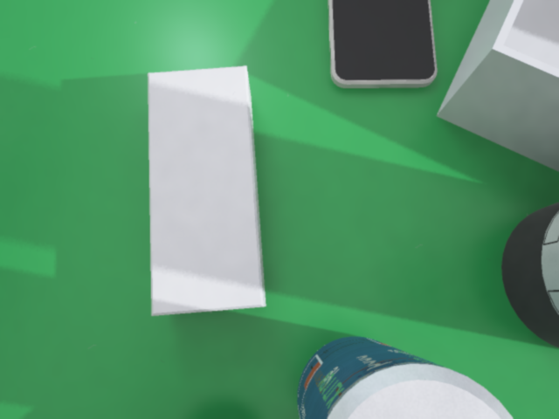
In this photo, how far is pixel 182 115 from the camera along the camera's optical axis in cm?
23.7

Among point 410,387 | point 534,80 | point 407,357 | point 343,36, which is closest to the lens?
point 410,387

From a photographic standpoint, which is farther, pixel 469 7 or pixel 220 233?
pixel 469 7

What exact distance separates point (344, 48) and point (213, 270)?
0.17 meters

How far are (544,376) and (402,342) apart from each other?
82 mm

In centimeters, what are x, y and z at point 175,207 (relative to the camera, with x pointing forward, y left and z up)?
(22.6, 5.4, 0.1)

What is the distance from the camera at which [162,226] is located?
0.22 metres

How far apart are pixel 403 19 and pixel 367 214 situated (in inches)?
5.23

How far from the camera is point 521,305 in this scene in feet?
0.79

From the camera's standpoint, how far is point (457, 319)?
25.0cm

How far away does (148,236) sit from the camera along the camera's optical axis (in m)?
0.26

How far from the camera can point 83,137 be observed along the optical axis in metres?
0.28

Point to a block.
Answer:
[203, 193]

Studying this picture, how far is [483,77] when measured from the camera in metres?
0.23

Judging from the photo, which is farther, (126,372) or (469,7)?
(469,7)

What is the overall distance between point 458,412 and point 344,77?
0.680ft

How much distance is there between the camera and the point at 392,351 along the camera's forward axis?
0.17 metres

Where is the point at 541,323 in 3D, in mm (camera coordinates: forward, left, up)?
(232, -141, -62)
